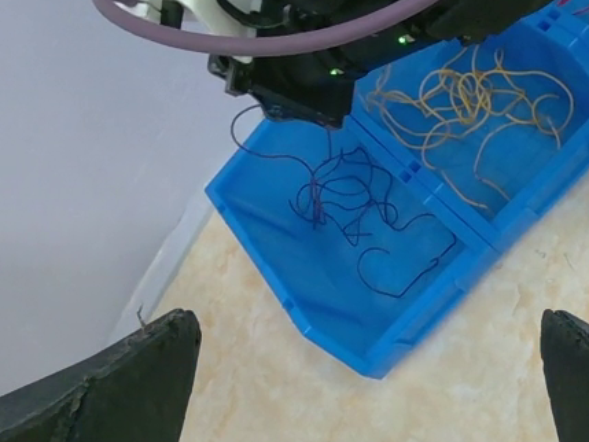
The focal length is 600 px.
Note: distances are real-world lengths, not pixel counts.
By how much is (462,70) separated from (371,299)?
0.243 metres

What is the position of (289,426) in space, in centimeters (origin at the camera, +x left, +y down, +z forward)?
(0.4, 20.4, 58.7)

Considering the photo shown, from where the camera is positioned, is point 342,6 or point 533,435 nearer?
point 342,6

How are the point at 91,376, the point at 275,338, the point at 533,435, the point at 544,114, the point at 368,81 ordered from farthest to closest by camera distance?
the point at 275,338 → the point at 368,81 → the point at 544,114 → the point at 533,435 → the point at 91,376

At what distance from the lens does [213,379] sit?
0.667m

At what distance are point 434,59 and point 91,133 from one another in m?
0.373

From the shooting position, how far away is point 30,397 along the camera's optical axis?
0.094m

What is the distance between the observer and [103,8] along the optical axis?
30.9cm

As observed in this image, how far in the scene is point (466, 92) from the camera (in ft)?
1.837

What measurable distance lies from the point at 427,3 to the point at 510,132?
29.9cm

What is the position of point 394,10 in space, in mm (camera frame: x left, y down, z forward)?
(-47, -97, 274)

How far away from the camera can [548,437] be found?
0.435 meters

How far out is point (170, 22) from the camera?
34.1 cm

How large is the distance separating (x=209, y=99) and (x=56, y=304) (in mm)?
300

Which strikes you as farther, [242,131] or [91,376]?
[242,131]

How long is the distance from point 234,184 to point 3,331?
32.3 centimetres

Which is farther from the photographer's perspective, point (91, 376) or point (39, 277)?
point (39, 277)

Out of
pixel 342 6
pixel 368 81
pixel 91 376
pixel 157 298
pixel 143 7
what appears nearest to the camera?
pixel 91 376

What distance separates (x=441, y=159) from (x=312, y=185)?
0.147 m

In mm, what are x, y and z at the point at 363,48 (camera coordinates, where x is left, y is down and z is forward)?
(-39, -94, 327)

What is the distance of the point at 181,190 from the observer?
30.39 inches

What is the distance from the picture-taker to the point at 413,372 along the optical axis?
20.54 inches

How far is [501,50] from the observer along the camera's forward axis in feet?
1.781
